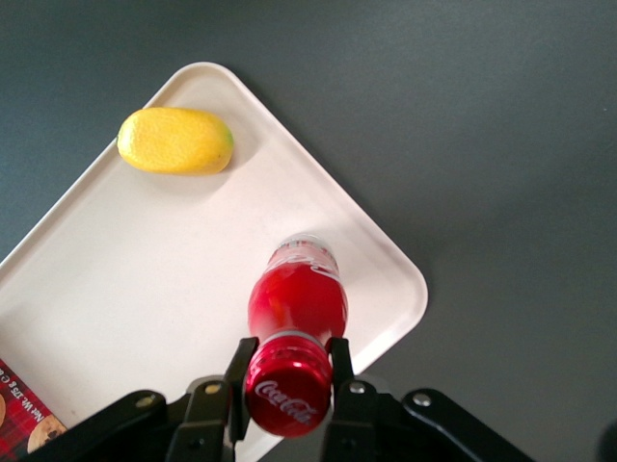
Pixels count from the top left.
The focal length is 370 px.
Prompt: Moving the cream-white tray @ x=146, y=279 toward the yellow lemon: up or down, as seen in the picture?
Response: up

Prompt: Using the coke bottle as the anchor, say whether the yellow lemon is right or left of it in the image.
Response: left

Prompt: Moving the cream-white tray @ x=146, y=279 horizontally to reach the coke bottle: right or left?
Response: right

